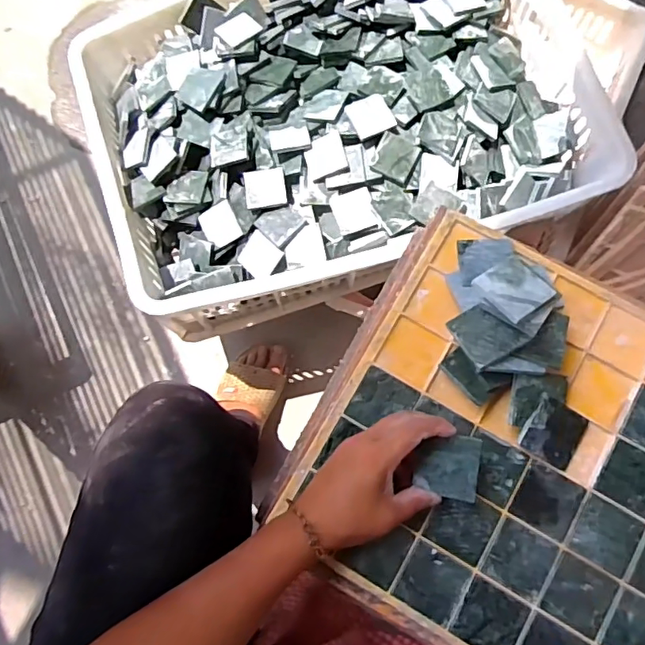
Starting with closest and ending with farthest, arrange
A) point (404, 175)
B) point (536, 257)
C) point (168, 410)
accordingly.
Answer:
point (168, 410) < point (536, 257) < point (404, 175)

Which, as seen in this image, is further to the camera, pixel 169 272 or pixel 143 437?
pixel 169 272

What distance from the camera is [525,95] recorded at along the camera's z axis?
69.8 cm

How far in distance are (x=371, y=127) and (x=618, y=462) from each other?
455 mm

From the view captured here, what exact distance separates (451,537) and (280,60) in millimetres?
600

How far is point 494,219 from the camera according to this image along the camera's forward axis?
643 millimetres

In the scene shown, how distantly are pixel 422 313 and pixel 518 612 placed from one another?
253mm

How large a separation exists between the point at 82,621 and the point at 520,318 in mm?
380

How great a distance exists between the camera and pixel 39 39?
87.2 cm

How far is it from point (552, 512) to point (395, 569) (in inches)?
5.37

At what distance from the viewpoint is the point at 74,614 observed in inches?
14.76

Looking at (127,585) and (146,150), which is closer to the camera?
(127,585)

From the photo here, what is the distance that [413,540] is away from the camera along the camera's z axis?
446mm

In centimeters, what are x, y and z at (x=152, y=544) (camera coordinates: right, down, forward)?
(-11.9, 15.5, 38.1)

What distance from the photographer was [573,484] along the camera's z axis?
45.0cm

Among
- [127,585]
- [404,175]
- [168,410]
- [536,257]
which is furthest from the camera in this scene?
[404,175]

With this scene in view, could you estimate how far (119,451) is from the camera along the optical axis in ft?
1.32

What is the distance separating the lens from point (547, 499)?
44.6cm

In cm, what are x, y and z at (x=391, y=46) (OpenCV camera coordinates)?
(8.7, -34.8, 68.7)

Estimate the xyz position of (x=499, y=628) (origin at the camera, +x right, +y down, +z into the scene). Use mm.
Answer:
(138, 239, 425)

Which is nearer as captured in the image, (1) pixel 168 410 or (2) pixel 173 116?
(1) pixel 168 410

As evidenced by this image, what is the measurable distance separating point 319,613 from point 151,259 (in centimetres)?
44.6

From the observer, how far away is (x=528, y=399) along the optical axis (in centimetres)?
45.2
